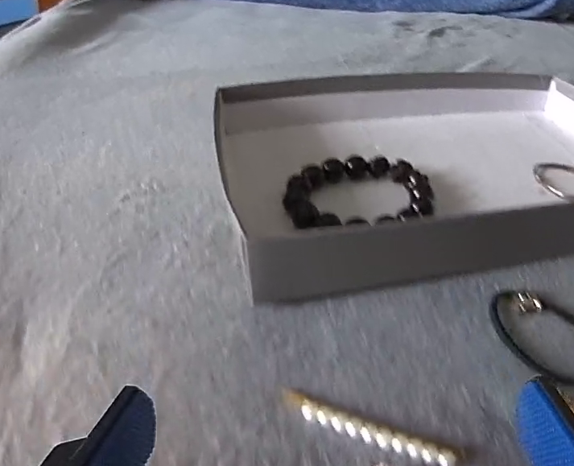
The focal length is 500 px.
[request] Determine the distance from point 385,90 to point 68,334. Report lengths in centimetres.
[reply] 28.0 centimetres
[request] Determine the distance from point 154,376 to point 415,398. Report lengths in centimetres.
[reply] 10.0 centimetres
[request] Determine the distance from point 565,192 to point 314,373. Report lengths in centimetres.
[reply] 21.2 centimetres
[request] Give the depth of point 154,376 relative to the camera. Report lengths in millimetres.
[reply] 183 millimetres
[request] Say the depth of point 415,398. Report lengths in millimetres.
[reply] 170 millimetres
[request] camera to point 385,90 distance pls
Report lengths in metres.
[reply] 0.363 metres
